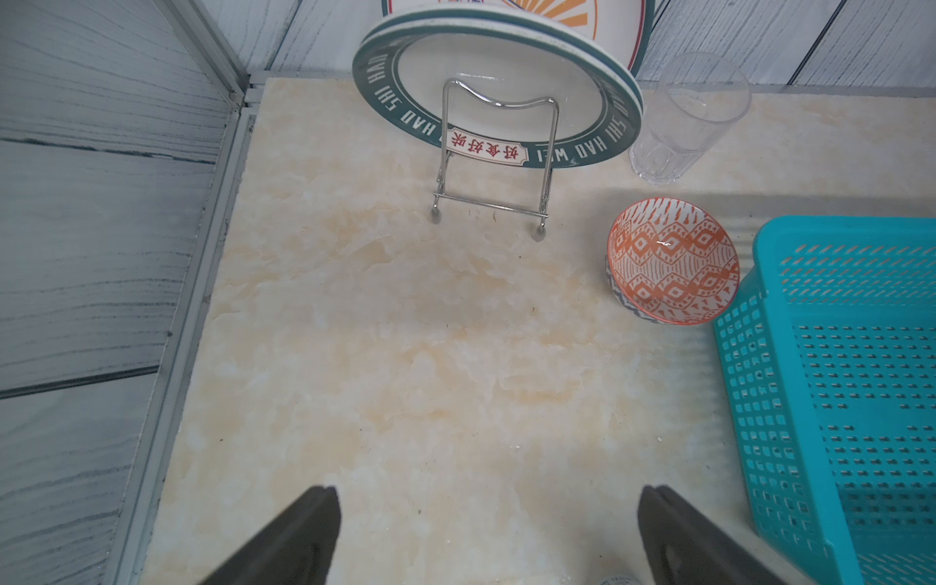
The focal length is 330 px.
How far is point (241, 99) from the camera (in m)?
0.42
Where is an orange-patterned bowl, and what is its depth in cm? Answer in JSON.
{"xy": [671, 261], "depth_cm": 32.9}
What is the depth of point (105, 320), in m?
0.29
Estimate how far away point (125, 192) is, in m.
0.31
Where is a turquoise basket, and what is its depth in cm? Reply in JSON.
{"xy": [827, 325], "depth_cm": 32.8}
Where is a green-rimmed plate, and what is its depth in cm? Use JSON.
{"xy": [407, 62], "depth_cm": 21.4}
